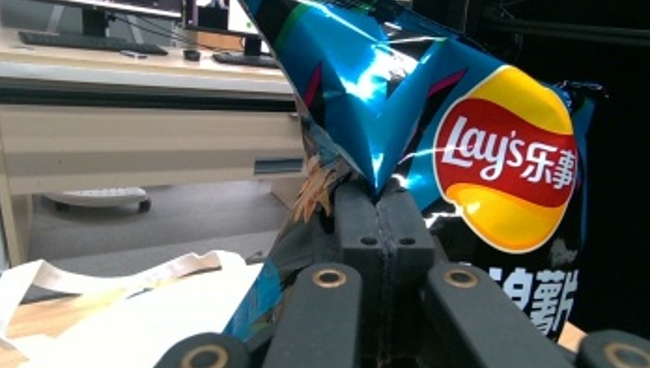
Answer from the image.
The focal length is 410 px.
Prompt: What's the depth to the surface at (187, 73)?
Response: about 1268 mm

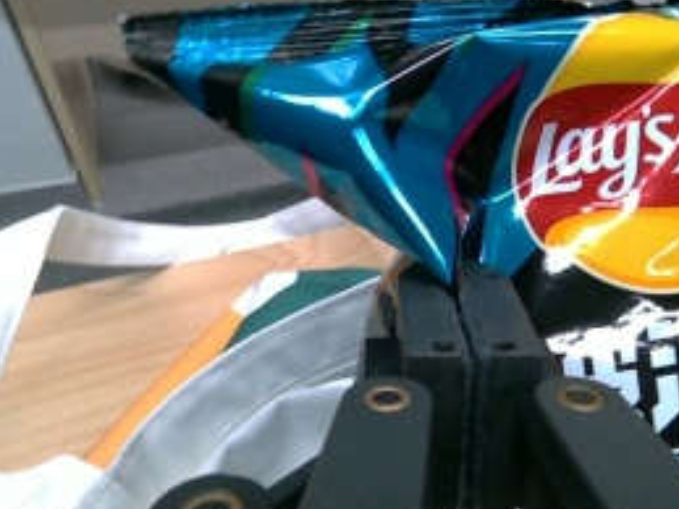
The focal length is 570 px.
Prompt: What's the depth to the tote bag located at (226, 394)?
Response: about 187 mm

